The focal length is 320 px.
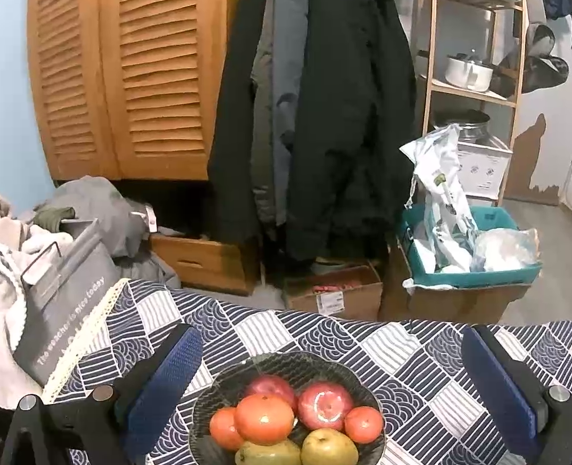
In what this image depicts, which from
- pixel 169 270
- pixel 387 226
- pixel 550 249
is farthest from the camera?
pixel 550 249

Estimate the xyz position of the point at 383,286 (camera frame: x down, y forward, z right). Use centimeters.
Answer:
(15.6, 87.3, 28.0)

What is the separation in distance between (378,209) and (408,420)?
1.677 ft

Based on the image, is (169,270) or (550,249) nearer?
(169,270)

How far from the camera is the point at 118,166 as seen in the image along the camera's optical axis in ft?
2.812

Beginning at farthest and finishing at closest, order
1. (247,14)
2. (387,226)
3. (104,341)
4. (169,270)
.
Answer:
(169,270), (387,226), (247,14), (104,341)

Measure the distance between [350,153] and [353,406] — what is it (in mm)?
477

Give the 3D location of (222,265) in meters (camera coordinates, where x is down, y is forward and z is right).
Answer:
(0.103, 0.980, -0.202)

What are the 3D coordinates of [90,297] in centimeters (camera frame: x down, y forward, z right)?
(12.6, 52.9, -39.4)

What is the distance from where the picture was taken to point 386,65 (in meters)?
0.595

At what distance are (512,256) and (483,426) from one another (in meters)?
0.480

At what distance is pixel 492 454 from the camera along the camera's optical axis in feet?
0.924

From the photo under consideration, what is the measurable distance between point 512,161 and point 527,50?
106.2 cm

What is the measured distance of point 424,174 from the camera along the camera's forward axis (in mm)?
601

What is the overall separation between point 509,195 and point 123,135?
79.87 inches

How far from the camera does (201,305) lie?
0.539m

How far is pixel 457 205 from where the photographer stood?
0.734 meters

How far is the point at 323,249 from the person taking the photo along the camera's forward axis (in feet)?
2.434

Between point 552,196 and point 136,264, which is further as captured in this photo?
point 552,196

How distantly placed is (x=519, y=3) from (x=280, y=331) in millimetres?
1068

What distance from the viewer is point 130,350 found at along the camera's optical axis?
0.466 meters

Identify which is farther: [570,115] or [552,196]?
[552,196]

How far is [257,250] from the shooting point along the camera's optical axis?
3.397 ft
